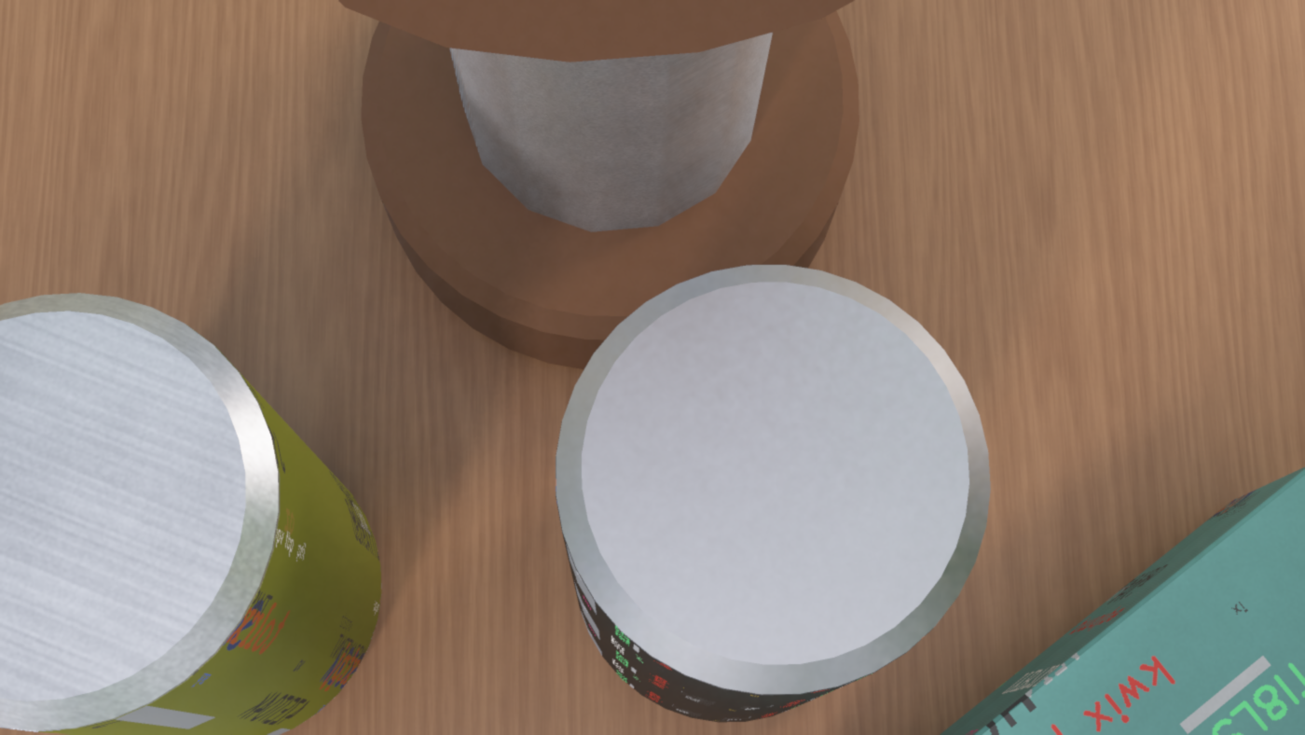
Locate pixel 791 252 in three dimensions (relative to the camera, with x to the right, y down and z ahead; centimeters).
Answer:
(2.9, -2.4, 35.6)

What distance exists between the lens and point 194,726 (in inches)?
11.44

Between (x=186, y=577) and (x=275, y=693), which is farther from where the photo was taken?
(x=275, y=693)

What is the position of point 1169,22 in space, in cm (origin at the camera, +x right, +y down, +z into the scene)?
(12.3, -8.2, 40.5)

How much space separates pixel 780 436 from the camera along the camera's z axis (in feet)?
0.84

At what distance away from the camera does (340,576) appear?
12.34 inches

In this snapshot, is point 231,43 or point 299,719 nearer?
point 299,719

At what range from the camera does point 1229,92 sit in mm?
401

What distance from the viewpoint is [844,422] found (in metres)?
0.26

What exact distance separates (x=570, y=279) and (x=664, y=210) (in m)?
0.02

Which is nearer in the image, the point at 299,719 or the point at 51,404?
the point at 51,404

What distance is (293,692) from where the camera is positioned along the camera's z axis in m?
0.32

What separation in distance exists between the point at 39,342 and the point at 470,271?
110 mm

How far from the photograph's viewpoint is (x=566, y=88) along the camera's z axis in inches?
11.15

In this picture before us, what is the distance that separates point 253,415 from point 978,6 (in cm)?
22.3

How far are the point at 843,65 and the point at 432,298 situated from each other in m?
0.10

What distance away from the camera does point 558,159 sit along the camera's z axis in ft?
1.04

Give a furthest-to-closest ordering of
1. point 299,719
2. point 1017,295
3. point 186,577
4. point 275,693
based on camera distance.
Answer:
point 1017,295 → point 299,719 → point 275,693 → point 186,577

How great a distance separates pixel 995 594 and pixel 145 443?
0.642 feet

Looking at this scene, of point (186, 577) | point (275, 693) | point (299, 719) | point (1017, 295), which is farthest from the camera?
point (1017, 295)

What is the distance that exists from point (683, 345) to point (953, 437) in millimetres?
43

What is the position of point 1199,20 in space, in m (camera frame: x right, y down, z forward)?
(0.130, -0.082, 0.406)

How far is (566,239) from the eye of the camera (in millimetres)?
353
